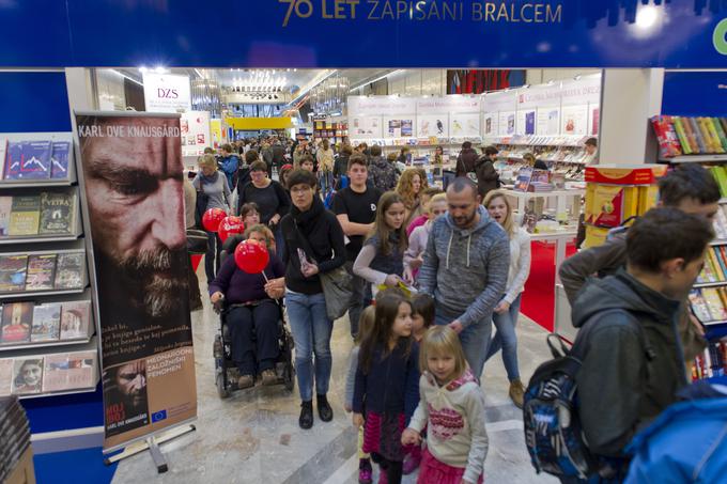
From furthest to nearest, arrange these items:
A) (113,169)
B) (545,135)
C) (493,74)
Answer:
(493,74)
(545,135)
(113,169)

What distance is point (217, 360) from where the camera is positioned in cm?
424

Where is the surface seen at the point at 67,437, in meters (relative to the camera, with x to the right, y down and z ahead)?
(-1.95, 1.29, 3.67)

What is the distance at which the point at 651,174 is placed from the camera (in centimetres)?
398

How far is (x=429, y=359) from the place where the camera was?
239 cm

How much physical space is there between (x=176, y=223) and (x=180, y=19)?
1.39 metres

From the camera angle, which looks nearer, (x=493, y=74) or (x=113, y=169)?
(x=113, y=169)

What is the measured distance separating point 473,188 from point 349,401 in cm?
125

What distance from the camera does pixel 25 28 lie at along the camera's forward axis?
3.39 metres

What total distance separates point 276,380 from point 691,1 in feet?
14.9

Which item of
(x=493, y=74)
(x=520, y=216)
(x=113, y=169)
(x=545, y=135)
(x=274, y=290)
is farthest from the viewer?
(x=493, y=74)

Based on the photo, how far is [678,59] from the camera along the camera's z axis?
4.66 metres

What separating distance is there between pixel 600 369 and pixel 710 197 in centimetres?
136

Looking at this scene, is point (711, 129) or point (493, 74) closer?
point (711, 129)

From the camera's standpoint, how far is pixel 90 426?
3744 mm

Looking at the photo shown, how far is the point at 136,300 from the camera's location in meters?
3.35

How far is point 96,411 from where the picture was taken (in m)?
3.76

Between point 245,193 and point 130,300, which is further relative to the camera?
point 245,193

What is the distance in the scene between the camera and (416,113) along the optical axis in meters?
14.2

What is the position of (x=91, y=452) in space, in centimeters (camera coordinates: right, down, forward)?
(-178, 138, 365)

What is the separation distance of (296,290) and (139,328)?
98 cm

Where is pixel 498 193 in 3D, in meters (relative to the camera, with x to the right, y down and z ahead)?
(0.92, -0.33, 3.81)

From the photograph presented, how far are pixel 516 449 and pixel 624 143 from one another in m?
2.81
